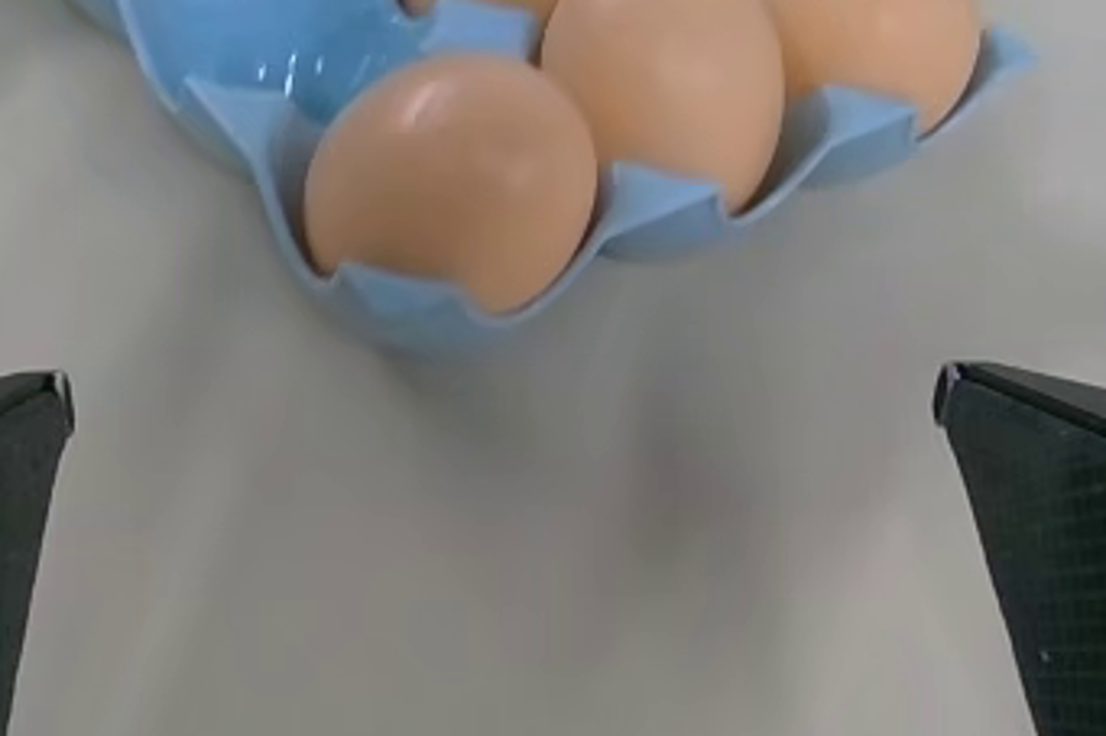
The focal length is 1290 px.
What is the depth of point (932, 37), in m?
0.21
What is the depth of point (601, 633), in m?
0.16
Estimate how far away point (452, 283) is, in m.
0.17
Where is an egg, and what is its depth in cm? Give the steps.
Location: (455, 170)
Opposite edges: (318, 142), (593, 207)
Apparent span = √((593 − 318)² + (207 − 142)²) = 283 px
True span ≈ 3.9 cm
Distance = focal length × true span ÷ apparent span = 1290 × 3.9 ÷ 283 = 17.8 cm
